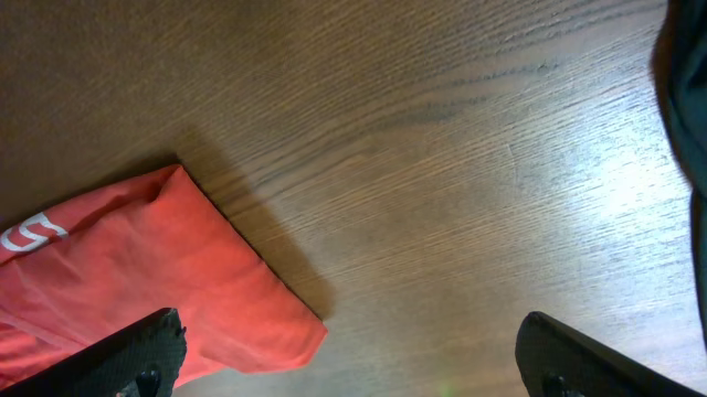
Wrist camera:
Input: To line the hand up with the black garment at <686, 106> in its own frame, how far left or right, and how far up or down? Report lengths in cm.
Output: Move the gripper 16.0 cm to the right and 4.0 cm up.
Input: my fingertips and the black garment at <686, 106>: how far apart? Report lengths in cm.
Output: It's 19.3 cm.
